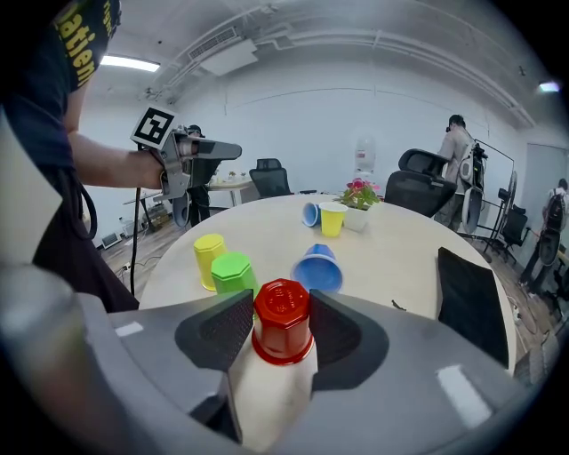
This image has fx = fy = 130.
<question>Distance of pixel <301, 167> from the lens in meters? Round it. Digits only.</question>
<answer>2.1</answer>
<question>What is the depth value of pixel <170, 235> in meters? Round it. Digits only.</question>
<answer>2.0</answer>
<question>Can you measure pixel <260, 130> to pixel <297, 197> in meters? Round it. Digits only.</question>
<answer>2.0</answer>
<question>Estimate the camera's range to pixel <297, 197>. (in meters) Round it. Digits only.</question>
<answer>0.8</answer>
<question>what is distance between pixel <170, 235> and pixel <290, 188>
(in meters) Round it. Digits only.</question>
<answer>2.3</answer>
<question>What's the depth of pixel <329, 125> in this frame in meters? Round it. Digits only.</question>
<answer>1.7</answer>
<question>How far apart are pixel <301, 167> and pixel <329, 125> in real space, point to point in meters? Round it. Digits only.</question>
<answer>0.8</answer>
